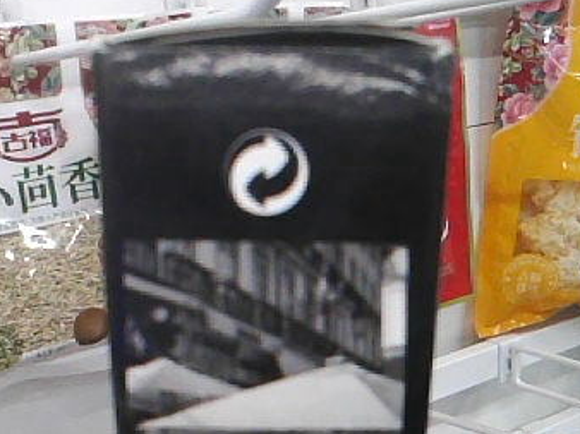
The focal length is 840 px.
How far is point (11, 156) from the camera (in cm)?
42.4
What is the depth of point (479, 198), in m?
0.691
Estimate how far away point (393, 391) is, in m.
0.082
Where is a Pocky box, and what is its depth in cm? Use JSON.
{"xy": [273, 160], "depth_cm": 7.3}
